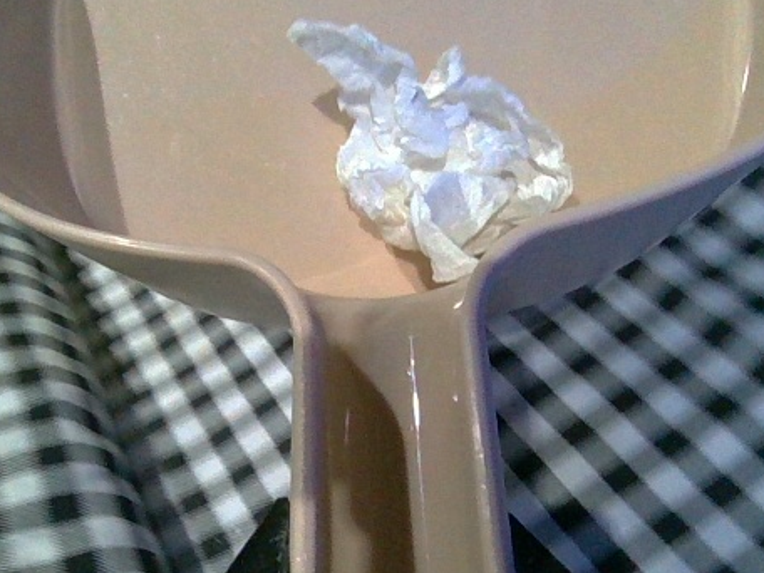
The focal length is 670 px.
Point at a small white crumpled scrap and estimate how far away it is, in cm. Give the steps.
Pixel: (439, 146)
Opposite edges: (347, 193), (467, 74)
Apparent size = sqrt((467 - 347)**2 + (193 - 74)**2) = 169 px
Actual size ~ 4.3 cm
Distance = focal length * actual size / apparent size = 670 * 4.3 / 169 = 17.0 cm
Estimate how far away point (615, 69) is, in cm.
17.1
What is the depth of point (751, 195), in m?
0.234
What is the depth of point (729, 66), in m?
0.162
